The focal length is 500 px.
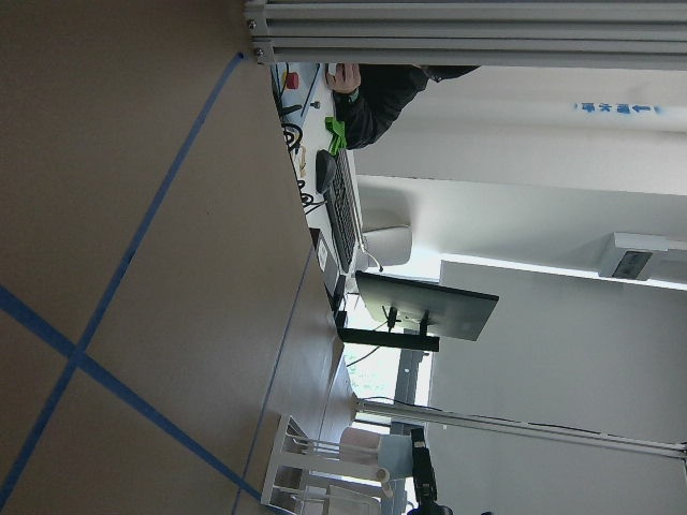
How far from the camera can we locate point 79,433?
34.1 cm

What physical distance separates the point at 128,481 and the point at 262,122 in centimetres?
40.5

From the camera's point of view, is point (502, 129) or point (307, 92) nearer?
point (307, 92)

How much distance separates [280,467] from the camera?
0.800m

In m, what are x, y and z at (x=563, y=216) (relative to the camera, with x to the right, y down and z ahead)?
(1.084, -0.220, 2.472)

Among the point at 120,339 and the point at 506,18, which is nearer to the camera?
the point at 120,339

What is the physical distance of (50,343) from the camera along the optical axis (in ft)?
1.013

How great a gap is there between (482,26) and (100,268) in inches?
15.82

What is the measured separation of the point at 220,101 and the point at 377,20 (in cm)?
17.5

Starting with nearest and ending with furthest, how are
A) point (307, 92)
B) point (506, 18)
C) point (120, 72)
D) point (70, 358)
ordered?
point (70, 358) → point (120, 72) → point (506, 18) → point (307, 92)

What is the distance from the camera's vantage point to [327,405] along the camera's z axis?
1.122 m

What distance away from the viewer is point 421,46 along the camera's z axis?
505mm

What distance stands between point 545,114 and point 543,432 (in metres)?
1.608

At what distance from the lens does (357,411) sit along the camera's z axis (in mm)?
1499

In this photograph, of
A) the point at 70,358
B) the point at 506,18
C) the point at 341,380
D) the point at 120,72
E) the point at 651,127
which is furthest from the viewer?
the point at 651,127

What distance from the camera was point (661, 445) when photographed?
133.5cm

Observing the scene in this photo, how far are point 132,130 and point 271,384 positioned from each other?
45.5 cm

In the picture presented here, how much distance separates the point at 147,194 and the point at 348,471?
1.705 ft

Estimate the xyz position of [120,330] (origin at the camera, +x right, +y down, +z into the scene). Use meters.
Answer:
(-0.168, 0.053, 0.375)

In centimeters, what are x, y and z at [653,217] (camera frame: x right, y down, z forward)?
(146.6, -20.5, 236.1)

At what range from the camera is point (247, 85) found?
0.549m

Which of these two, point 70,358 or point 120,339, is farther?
point 120,339

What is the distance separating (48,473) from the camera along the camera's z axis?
1.034 feet
